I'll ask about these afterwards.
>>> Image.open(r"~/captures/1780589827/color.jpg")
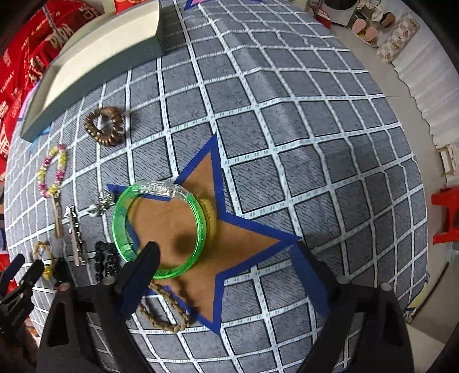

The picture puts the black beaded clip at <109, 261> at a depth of 124 mm.
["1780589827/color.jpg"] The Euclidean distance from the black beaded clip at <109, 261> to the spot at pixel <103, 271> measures 15 mm.
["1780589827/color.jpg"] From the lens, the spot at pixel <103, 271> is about 123 mm away.
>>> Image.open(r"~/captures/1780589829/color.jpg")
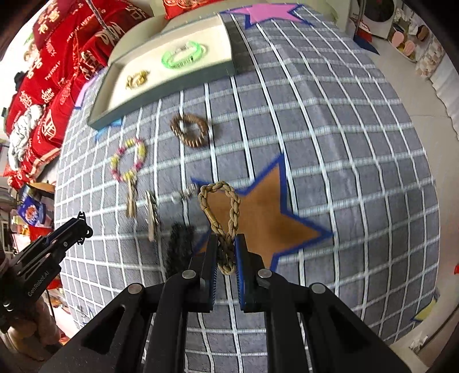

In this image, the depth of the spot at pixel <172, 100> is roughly 231 mm.
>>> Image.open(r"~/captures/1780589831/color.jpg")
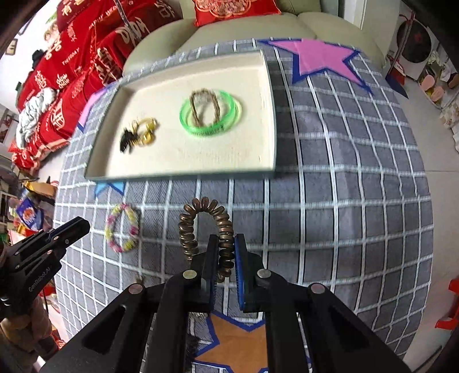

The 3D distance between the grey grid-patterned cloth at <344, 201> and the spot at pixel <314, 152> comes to 67 mm.
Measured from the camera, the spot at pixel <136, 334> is 43 mm away.
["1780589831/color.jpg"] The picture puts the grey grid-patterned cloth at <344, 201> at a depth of 163 mm.
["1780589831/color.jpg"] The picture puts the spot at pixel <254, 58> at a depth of 217 mm.
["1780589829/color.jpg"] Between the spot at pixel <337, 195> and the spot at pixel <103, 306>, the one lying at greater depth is the spot at pixel <103, 306>.
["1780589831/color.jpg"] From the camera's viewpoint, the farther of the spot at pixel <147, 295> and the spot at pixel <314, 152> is the spot at pixel <314, 152>.
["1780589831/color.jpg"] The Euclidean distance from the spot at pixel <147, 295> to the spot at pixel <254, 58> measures 316 mm.
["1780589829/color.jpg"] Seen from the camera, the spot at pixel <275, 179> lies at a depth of 178 mm.
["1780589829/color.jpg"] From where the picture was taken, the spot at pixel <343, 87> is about 170 mm away.
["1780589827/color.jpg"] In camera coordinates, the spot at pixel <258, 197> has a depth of 128 mm.
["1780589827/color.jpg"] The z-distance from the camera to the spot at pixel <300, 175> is 128 mm.
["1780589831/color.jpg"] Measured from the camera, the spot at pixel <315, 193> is 174 mm away.
